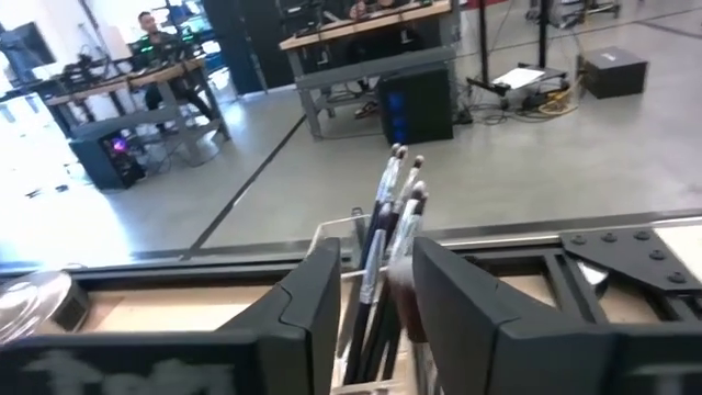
Query: The thin dark-handled makeup brush at pixel (376, 254): still ahead of the fingertips after they advance 0.2 m in the direction they face?
Result: no
